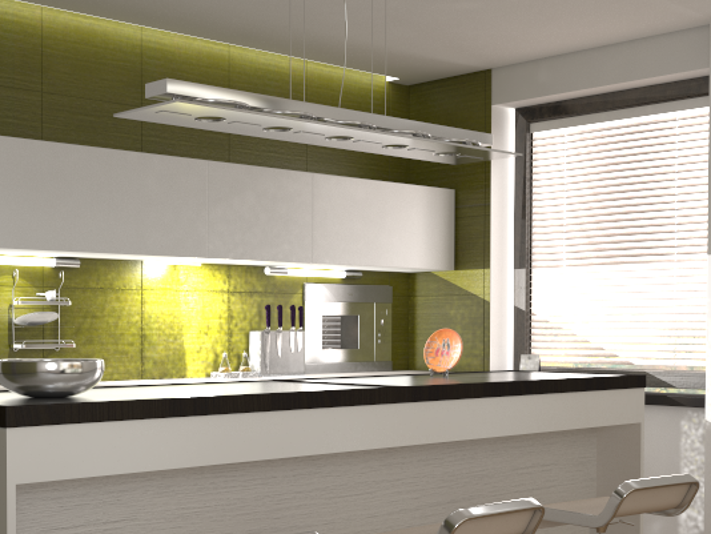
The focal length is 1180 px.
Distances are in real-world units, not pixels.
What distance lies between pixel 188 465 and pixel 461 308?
3361mm

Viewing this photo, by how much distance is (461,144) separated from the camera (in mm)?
4407

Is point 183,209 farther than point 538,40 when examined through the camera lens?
No

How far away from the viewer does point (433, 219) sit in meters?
6.31

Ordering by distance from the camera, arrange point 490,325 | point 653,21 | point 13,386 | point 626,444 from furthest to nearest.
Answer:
point 490,325 → point 653,21 → point 626,444 → point 13,386

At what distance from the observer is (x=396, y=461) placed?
163 inches

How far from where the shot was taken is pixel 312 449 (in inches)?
140

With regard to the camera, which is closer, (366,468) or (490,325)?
(366,468)

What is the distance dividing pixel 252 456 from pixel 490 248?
124 inches

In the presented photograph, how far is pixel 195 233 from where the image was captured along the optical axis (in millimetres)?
5149

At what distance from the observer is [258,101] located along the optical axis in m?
3.84

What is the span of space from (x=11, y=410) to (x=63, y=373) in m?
0.34

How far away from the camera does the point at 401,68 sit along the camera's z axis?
627cm

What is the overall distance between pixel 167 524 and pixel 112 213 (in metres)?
1.79

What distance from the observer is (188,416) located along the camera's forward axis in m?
3.22

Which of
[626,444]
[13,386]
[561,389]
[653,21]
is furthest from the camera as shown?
[653,21]

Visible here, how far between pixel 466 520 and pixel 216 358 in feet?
9.10

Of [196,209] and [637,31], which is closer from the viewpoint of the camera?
[196,209]

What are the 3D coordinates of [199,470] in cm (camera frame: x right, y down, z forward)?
(-47, 61, 350)

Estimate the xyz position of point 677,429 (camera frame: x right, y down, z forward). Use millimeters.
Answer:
(1464, 747, 5518)

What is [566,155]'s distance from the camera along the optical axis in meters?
6.23

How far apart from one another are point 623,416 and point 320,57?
2.37 metres

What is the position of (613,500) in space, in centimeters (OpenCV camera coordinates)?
(79, 72, 366)
